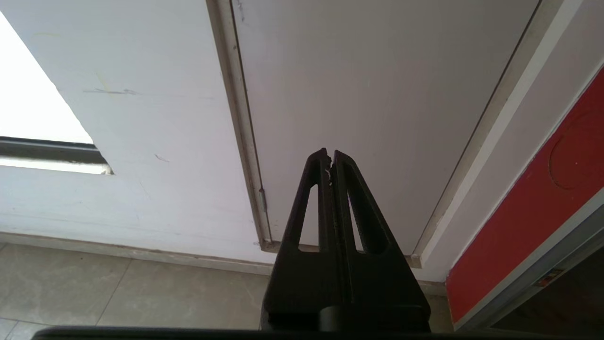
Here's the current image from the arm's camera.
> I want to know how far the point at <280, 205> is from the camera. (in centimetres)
95.7 cm
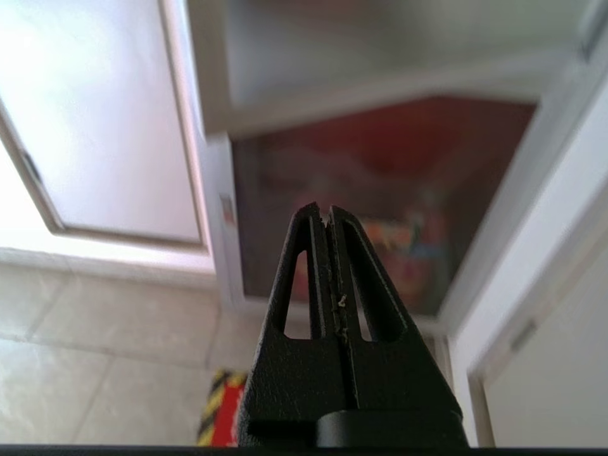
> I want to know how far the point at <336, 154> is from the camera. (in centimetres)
83.9 cm
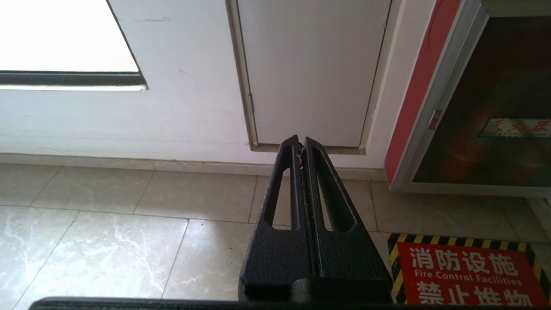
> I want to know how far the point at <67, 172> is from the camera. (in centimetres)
163.5 cm
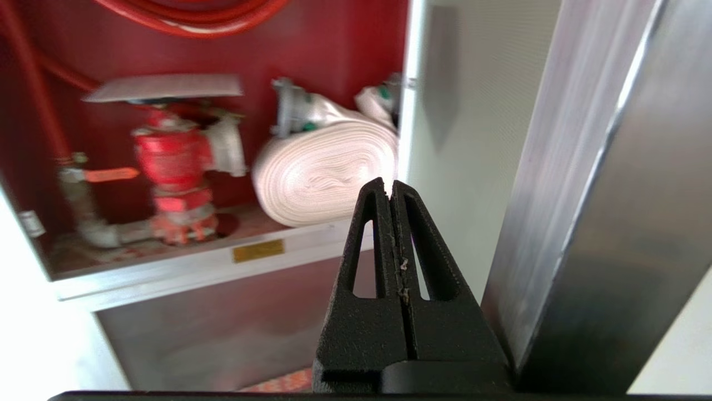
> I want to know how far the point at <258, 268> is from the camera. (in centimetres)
69.2 cm
